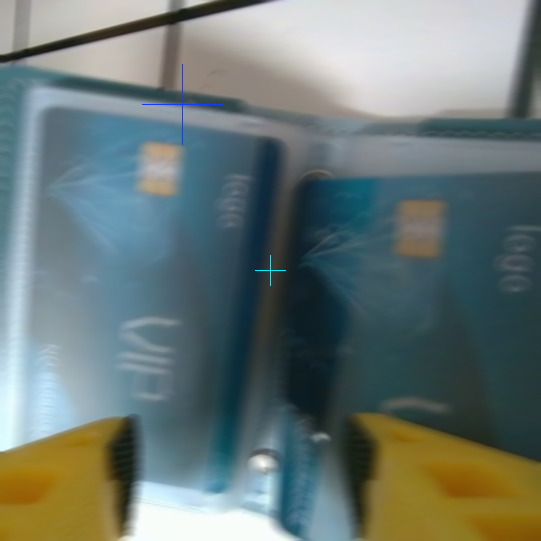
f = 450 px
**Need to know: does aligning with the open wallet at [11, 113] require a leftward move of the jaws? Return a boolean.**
True

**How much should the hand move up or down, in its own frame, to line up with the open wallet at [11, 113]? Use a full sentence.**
On the wrist cam picture, the open wallet at [11, 113] is away from where the fingers aim, vertically, by 2.4 inches up.

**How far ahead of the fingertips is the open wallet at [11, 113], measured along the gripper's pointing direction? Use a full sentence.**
Along where the gripper points, the separation between its tips and the open wallet at [11, 113] is 1.5 inches.

